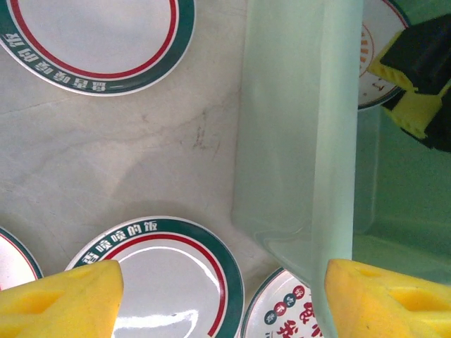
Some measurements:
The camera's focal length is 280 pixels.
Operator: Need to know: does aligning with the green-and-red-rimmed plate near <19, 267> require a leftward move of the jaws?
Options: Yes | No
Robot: Yes
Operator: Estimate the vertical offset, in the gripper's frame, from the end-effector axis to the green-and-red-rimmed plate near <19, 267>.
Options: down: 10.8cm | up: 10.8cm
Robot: down: 10.8cm
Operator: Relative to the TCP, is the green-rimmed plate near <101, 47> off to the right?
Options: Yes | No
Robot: No
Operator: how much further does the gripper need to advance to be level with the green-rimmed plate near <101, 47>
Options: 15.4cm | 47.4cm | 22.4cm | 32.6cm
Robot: 22.4cm
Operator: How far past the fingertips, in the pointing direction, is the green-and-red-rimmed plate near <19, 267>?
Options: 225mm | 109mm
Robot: 109mm
